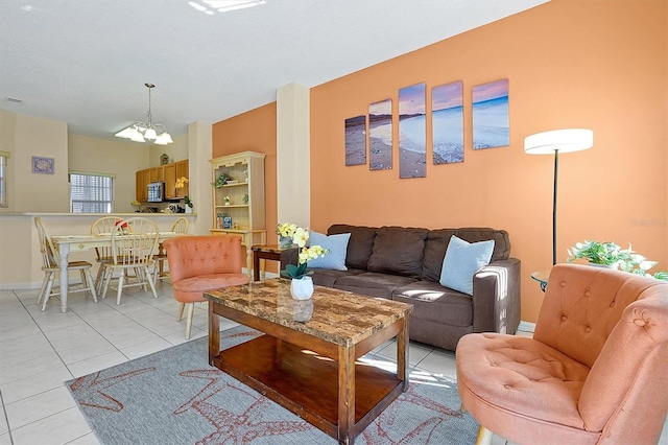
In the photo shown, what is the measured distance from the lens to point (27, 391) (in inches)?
74.7

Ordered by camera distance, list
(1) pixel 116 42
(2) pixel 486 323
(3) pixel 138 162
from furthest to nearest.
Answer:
(3) pixel 138 162 > (1) pixel 116 42 > (2) pixel 486 323

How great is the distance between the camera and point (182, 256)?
9.70ft

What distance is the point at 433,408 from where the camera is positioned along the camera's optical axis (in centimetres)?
172

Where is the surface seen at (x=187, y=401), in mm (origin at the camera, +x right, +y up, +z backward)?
(-810, -989, -1781)

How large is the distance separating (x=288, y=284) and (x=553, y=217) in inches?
80.7

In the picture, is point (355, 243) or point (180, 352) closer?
point (180, 352)

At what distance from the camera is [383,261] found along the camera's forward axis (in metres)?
3.14

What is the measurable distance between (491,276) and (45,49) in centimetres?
472

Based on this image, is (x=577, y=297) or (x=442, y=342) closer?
(x=577, y=297)

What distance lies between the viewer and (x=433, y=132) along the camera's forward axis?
3.30 meters

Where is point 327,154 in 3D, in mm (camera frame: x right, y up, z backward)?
(-89, 902, -4254)

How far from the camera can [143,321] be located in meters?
3.14

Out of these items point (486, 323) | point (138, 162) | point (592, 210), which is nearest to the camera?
point (486, 323)

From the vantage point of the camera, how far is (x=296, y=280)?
77.1 inches

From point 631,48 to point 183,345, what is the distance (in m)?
4.06

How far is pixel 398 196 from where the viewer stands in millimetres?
3602

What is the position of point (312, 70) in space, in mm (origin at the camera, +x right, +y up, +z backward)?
(-260, 1847, -3922)

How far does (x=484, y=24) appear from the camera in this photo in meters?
3.00

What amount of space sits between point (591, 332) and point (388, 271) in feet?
6.05

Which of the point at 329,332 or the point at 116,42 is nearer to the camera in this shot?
the point at 329,332

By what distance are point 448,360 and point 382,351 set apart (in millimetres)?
474

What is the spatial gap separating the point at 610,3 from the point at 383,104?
6.52 ft
